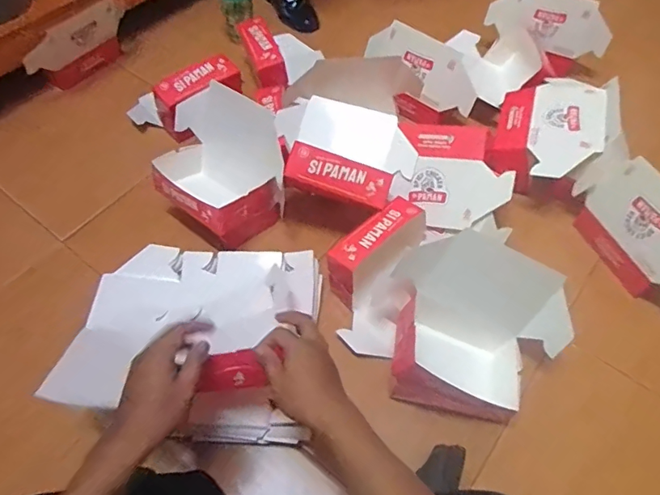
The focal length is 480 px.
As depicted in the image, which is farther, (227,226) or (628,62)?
(628,62)

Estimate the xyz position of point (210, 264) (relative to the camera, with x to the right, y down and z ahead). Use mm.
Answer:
(-202, 28, 810)

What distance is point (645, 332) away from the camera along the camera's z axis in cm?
78.3

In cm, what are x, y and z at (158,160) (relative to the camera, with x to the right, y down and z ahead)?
(-30.0, -15.2, 83.9)

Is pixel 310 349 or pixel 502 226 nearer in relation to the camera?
pixel 310 349

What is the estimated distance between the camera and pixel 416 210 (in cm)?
78.1

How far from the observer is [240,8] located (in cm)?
114.0

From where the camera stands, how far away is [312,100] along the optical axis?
34.75 inches

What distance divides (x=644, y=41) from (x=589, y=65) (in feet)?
0.581

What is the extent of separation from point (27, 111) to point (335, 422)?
100.9 centimetres

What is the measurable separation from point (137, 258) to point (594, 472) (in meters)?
0.785

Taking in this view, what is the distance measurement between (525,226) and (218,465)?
654 mm

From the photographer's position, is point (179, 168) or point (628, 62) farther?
point (628, 62)

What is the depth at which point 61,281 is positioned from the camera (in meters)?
0.864

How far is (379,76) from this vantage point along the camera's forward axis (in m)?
0.966

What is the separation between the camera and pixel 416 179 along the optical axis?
0.870 metres

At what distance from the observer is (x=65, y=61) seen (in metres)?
1.066

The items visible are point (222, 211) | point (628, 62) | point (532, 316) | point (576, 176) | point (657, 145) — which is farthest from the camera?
point (628, 62)

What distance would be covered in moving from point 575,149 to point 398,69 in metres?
0.367

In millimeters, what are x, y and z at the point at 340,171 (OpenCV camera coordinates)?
(17, -122, 765)

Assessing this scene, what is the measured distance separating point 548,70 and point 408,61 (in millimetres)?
303

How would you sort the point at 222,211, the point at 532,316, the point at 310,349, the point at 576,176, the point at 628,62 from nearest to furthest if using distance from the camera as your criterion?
the point at 310,349
the point at 532,316
the point at 222,211
the point at 576,176
the point at 628,62

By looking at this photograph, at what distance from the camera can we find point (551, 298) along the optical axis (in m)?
0.681
